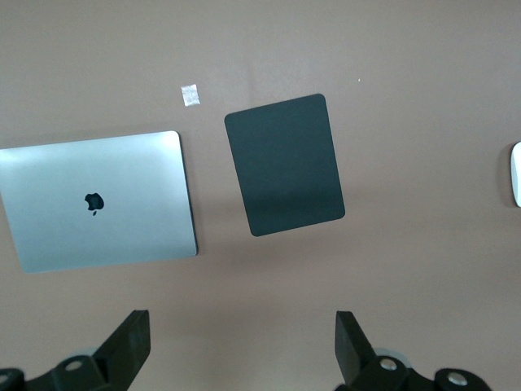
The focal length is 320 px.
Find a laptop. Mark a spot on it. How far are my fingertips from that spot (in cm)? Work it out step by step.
Where the fingertips would meet: at (243, 318), depth ≈ 16.4 cm
Laptop: at (98, 201), depth ≈ 51.3 cm
Forward = object depth - fingertip depth = 51.3 - 16.4 = 34.9 cm
Right of the fingertips ≈ -26.0 cm
Down from the fingertips ≈ -5.8 cm
Distance = sqrt(forward^2 + right^2 + down^2) = sqrt(34.9^2 + (-26.0)^2 + (-5.8)^2) = 43.9 cm
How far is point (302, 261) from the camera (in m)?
0.55
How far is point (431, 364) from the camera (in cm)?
59.5
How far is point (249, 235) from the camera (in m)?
0.54
